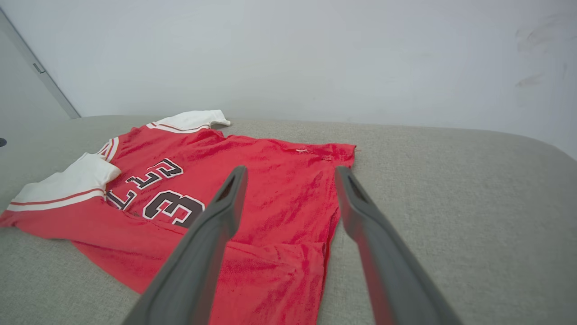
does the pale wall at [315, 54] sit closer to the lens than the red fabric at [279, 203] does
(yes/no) No
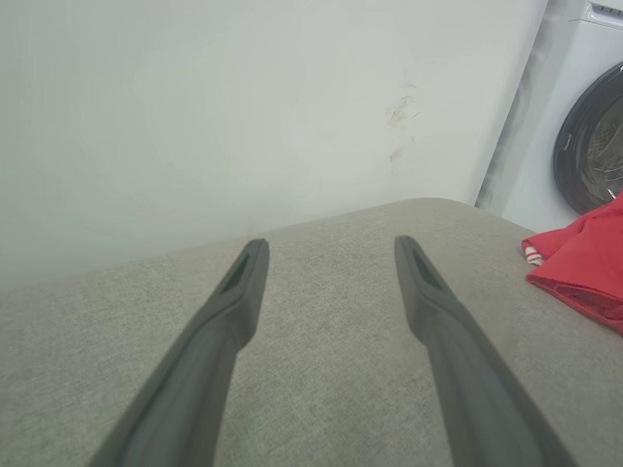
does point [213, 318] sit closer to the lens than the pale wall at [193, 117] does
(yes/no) Yes
